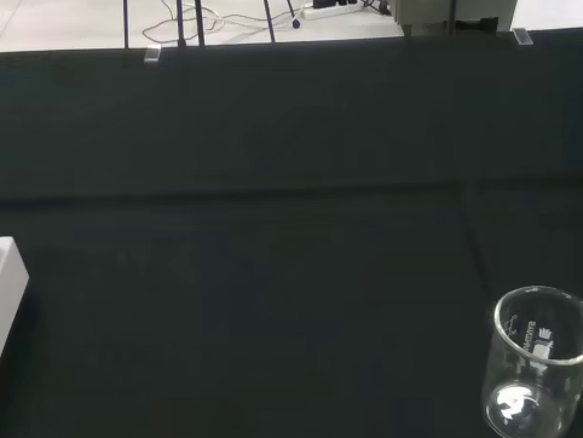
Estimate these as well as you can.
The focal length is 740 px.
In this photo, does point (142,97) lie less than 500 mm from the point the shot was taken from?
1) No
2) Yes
1
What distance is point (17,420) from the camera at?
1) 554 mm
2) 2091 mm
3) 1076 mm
1
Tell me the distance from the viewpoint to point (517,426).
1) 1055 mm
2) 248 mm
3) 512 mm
3
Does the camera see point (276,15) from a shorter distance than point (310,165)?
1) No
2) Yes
1
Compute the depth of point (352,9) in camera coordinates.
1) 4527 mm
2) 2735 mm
2
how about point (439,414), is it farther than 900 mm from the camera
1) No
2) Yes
1
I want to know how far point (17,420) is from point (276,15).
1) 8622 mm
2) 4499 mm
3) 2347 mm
3
